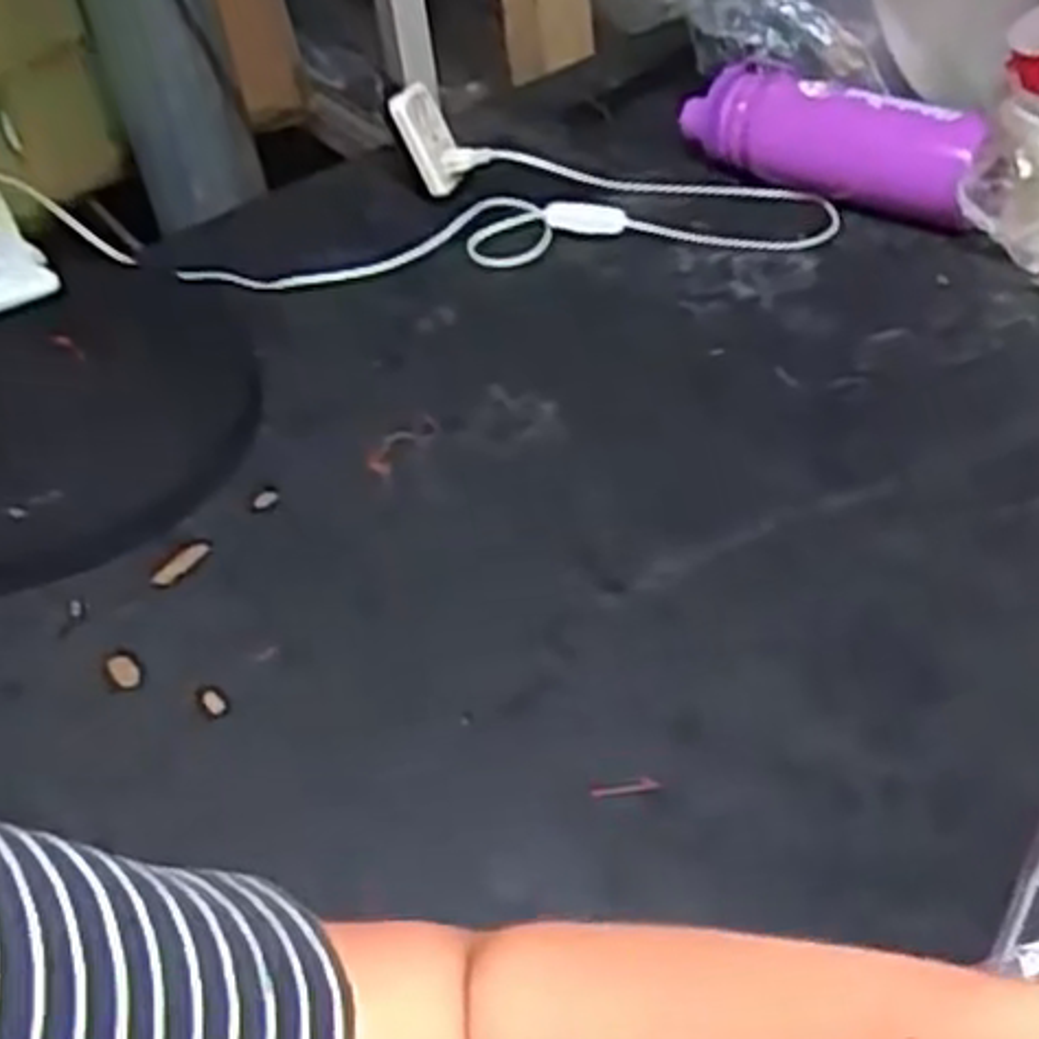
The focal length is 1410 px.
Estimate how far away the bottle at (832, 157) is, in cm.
102.7
